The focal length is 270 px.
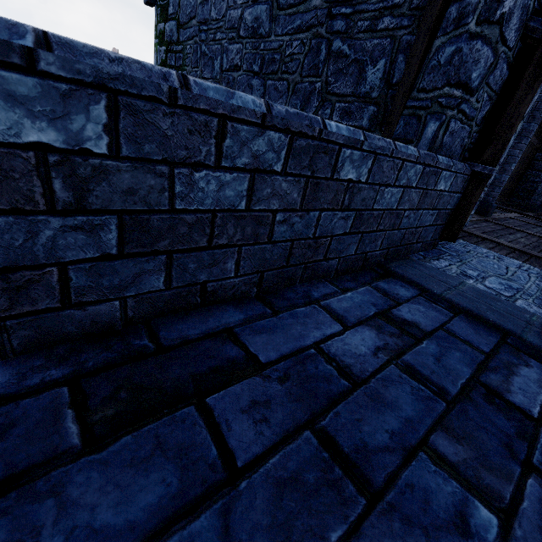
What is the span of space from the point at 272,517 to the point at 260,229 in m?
1.14

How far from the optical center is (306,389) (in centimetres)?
113

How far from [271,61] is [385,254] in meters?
3.45

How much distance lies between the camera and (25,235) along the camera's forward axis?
85cm

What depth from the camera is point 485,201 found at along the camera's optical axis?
7.56 metres

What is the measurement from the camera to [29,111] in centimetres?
73

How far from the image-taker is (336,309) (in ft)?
5.62

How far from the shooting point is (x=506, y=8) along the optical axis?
2062mm

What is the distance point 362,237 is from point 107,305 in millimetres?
1794

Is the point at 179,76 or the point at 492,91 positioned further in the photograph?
the point at 492,91

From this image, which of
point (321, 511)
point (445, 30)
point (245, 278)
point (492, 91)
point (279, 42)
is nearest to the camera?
point (321, 511)

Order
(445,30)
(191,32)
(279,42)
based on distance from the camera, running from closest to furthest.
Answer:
(445,30) → (279,42) → (191,32)

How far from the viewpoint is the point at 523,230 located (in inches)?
261

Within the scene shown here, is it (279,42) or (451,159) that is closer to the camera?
(451,159)

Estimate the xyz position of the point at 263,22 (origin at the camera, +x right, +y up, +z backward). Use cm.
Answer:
(-11, 368, -402)

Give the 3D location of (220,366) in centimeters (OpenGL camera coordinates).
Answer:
(-22, -41, -117)

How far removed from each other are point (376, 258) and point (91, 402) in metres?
2.30

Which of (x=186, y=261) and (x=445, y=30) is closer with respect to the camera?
(x=186, y=261)

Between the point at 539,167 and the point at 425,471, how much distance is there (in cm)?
2046

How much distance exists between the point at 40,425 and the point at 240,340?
2.50 feet

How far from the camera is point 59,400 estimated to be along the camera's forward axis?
2.92 feet

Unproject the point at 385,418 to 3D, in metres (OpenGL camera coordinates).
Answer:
(0.45, -0.58, -1.07)

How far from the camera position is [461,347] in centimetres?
162
